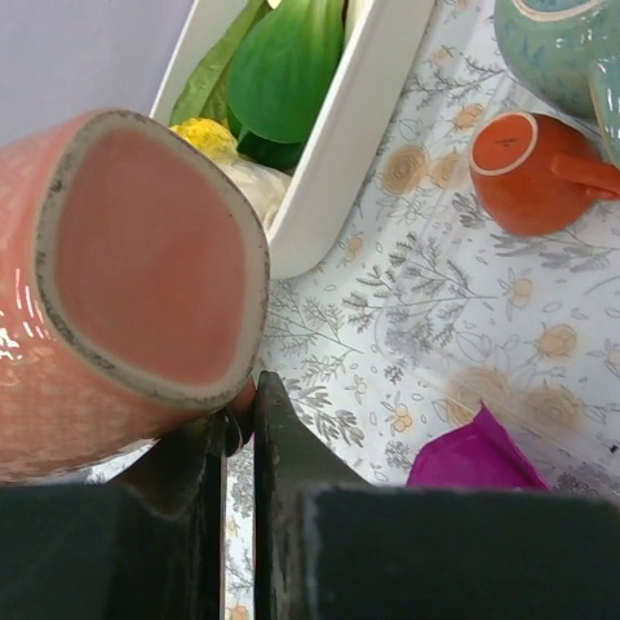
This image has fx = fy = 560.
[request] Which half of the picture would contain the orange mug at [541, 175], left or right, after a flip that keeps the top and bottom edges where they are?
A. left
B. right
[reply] A.
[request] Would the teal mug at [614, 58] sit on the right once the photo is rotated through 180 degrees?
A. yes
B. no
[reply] B.
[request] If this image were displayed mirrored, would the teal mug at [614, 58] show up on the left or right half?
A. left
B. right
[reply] A.
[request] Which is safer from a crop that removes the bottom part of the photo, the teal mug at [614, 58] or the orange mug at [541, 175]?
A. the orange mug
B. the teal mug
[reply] B.
